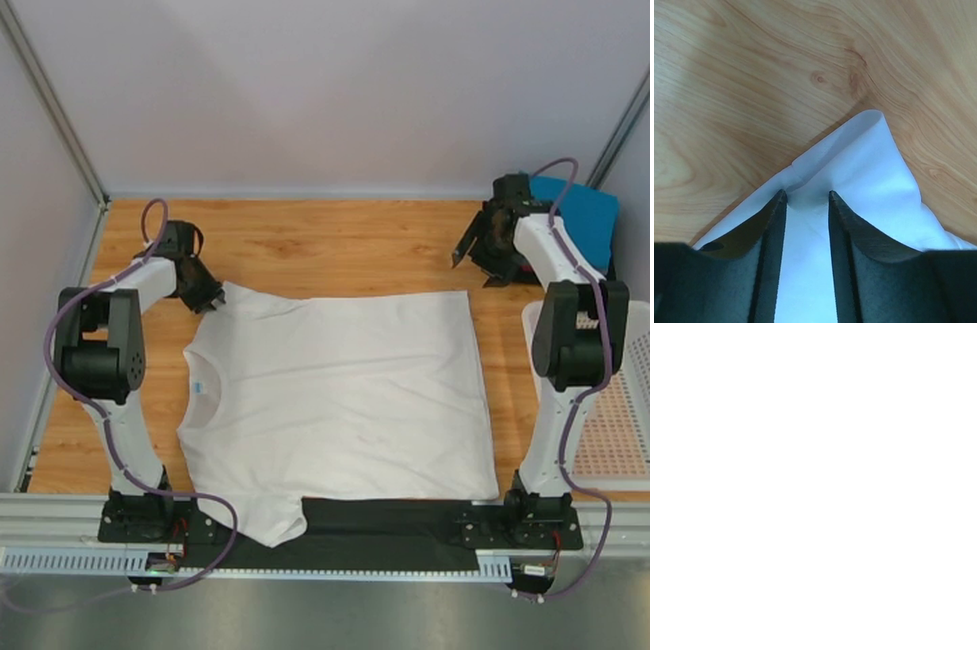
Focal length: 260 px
the white cloth at (x=871, y=175) depth from viewpoint: 164 mm
true distance the white cloth at (x=871, y=175) to the surface at (x=777, y=165): 60 mm
closest between the surface at (x=777, y=165) and the surface at (x=970, y=281): the surface at (x=970, y=281)
camera depth of the surface at (x=916, y=87): 152 mm
the surface at (x=802, y=106) depth value: 133 mm
